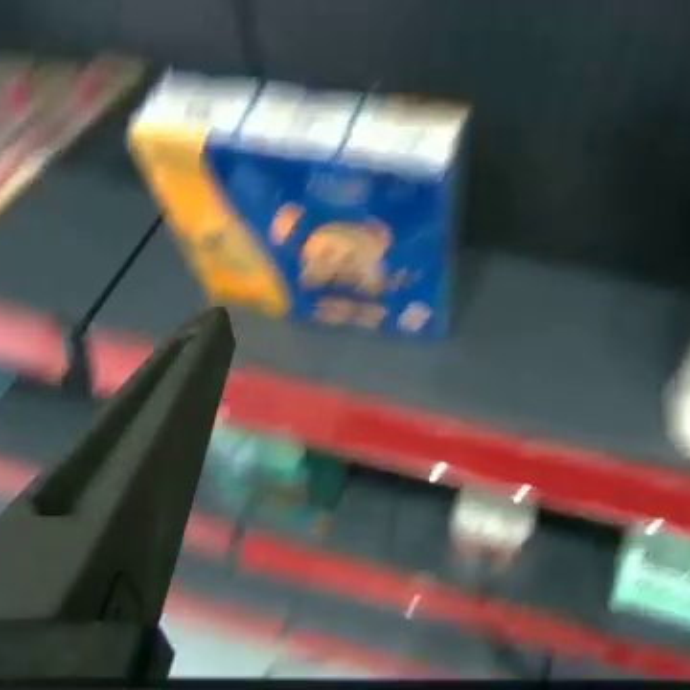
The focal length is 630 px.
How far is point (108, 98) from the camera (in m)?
0.526
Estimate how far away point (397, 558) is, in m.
0.709
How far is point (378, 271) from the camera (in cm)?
35.4
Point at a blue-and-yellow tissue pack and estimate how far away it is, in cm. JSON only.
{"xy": [305, 202], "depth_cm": 32.0}
